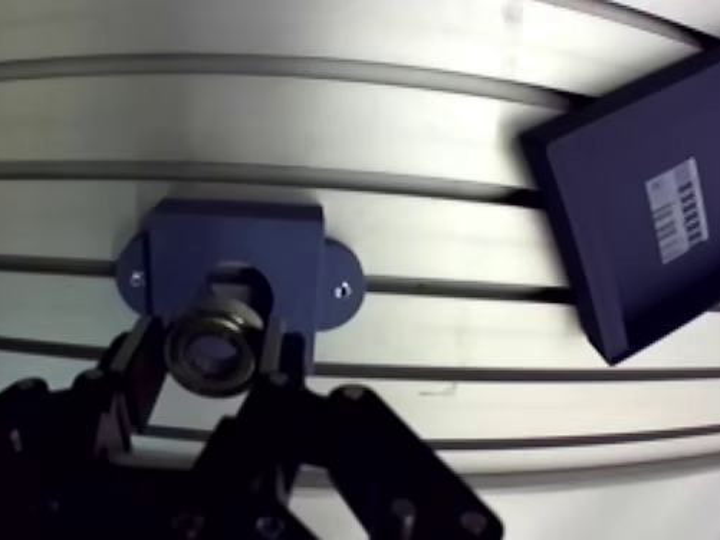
Can you estimate how far the surface at column 354, row 211 is from the surface at column 55, row 213?

6 inches

Work out how far the surface at column 706, row 411 is from the surface at column 687, row 275.

5 inches

closest to cam between the surface at column 687, row 275 and the surface at column 706, row 411?

The surface at column 687, row 275

Can you estimate how far the surface at column 61, row 229 is from the surface at column 508, row 135?

9 inches

